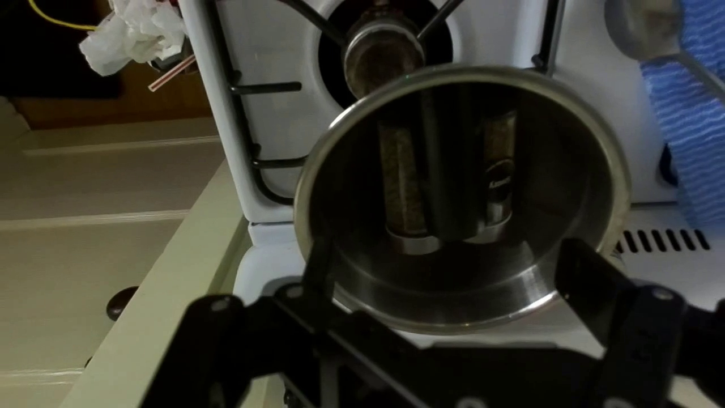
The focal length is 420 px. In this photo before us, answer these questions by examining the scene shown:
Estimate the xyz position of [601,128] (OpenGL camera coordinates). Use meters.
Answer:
(0.108, 0.035, -0.191)

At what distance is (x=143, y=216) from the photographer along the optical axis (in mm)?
846

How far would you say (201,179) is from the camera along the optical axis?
3.125 ft

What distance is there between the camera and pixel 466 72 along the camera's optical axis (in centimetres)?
18.9

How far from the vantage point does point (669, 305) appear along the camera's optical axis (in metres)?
0.108

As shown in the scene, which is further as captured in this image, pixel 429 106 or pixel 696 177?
pixel 696 177

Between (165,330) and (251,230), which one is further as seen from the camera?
(165,330)

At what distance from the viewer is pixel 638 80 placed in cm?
29.2

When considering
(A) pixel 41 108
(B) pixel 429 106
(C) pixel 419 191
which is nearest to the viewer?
(B) pixel 429 106

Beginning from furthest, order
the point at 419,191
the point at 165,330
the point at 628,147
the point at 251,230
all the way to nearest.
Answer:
the point at 165,330 → the point at 251,230 → the point at 628,147 → the point at 419,191

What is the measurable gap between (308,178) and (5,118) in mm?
1582

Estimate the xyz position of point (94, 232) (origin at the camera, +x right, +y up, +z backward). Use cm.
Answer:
(-53.0, -5.2, -81.3)

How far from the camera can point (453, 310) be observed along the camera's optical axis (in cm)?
28.4

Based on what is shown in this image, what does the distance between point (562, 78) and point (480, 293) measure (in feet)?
0.535

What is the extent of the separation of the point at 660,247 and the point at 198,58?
1.249 ft

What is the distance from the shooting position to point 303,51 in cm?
31.1

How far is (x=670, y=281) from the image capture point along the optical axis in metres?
0.312

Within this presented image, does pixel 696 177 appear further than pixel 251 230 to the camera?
No

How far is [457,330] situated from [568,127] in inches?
5.66

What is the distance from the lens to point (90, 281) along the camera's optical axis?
68.9 cm

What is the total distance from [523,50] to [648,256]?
18.8 cm

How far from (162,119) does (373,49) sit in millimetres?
1244

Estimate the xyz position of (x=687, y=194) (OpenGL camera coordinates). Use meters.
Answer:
(0.232, 0.009, -0.300)
